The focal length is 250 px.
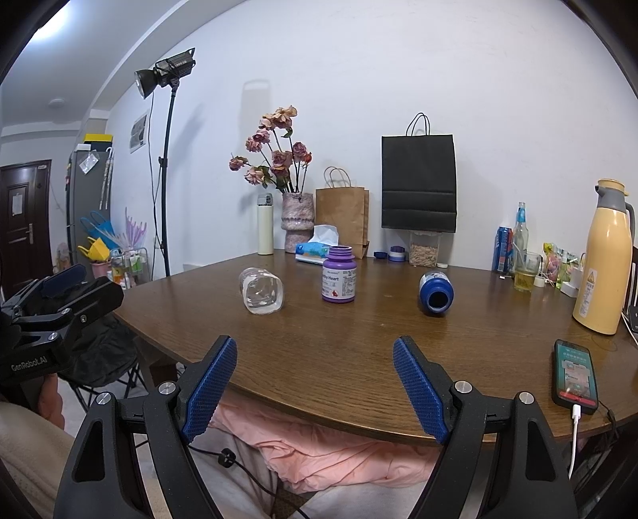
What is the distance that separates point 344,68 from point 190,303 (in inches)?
43.04

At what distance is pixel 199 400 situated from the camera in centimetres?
6.8

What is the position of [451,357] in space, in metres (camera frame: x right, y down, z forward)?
(0.171, 0.109, 0.262)

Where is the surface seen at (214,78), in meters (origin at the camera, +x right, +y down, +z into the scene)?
(-0.635, -1.205, 1.089)

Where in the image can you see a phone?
(575, 375)

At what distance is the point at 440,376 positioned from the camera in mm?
78

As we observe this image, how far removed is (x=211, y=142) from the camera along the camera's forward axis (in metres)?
1.189

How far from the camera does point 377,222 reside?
0.922 m

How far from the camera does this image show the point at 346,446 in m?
0.248

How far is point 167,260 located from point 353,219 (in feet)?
2.847

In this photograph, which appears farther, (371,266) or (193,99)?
(193,99)

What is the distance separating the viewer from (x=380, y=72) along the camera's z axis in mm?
753

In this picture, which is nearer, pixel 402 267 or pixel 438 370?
pixel 438 370

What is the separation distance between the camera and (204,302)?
0.444 meters

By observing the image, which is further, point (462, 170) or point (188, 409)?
point (462, 170)

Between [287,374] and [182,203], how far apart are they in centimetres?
151.5

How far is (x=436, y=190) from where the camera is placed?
679mm

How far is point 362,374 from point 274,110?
1.185 meters
